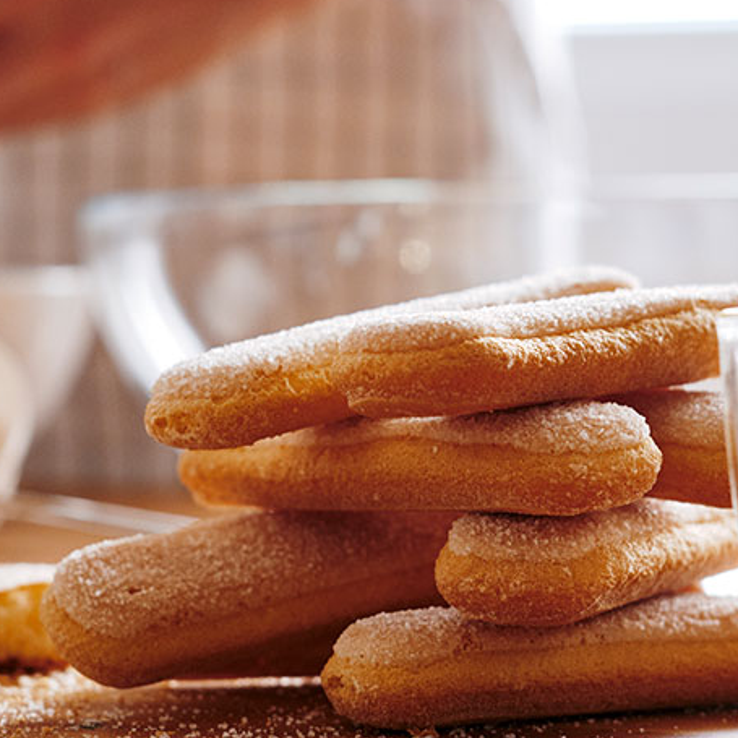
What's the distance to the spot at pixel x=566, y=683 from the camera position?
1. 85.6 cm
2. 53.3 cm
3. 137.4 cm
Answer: 2
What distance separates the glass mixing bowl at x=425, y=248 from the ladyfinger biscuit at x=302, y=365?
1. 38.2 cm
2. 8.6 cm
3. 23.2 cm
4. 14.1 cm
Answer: 3
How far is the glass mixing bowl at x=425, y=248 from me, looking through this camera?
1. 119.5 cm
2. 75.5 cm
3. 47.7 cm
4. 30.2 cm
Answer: 2
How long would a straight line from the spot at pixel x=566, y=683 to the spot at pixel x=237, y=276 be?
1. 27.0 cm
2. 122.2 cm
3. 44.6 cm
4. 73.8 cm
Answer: 1
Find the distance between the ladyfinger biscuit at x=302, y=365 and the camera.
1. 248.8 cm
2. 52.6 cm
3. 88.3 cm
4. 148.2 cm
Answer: 2
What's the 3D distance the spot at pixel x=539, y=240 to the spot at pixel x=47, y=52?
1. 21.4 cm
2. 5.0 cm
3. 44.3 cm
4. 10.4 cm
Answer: 1
